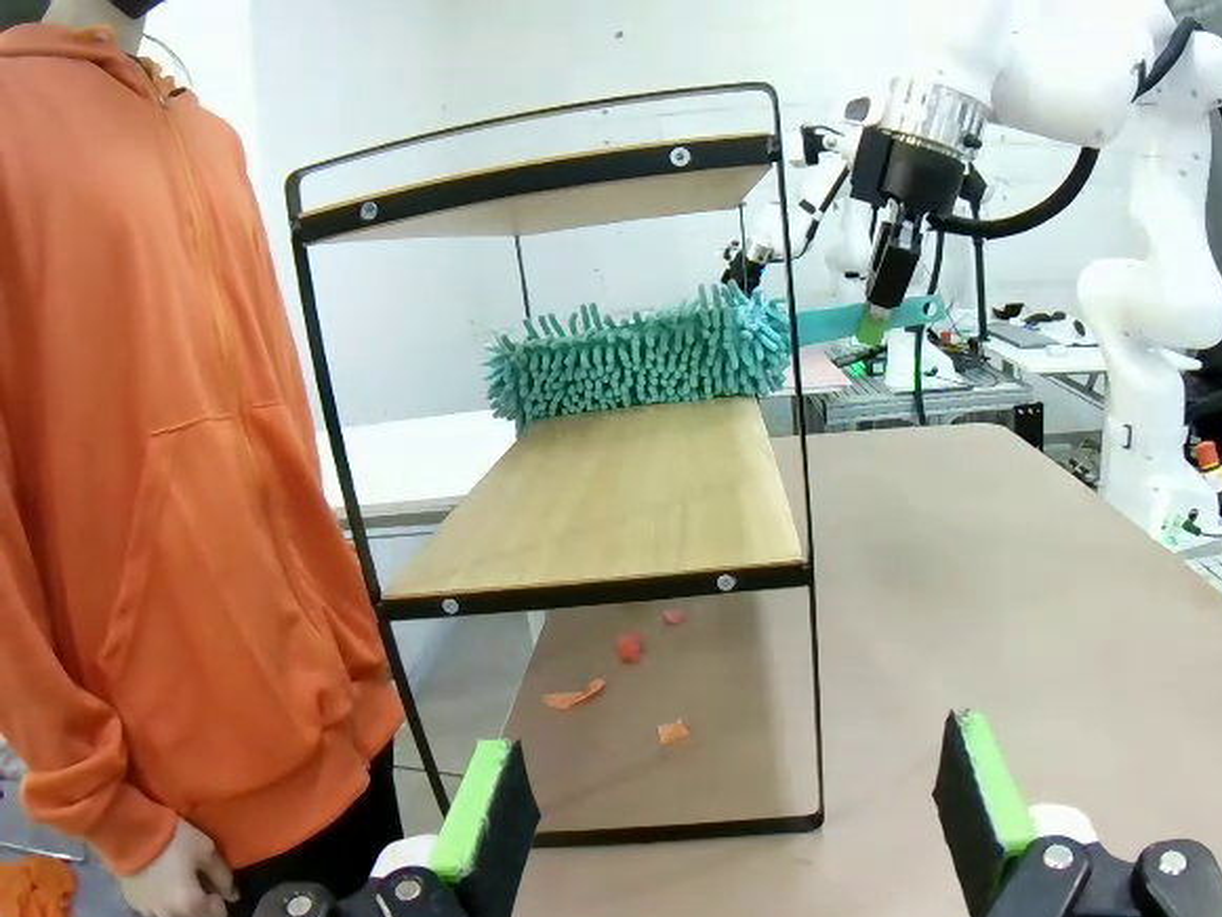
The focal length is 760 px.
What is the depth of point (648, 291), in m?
3.541
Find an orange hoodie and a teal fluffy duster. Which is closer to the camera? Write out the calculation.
Orange hoodie: pixel (194, 671), depth ≈ 45.0 cm
Teal fluffy duster: pixel (722, 345), depth ≈ 64.5 cm
Depths: 45.0 < 64.5
Closer to the camera: orange hoodie
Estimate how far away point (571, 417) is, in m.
0.655
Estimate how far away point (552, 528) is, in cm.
40.2
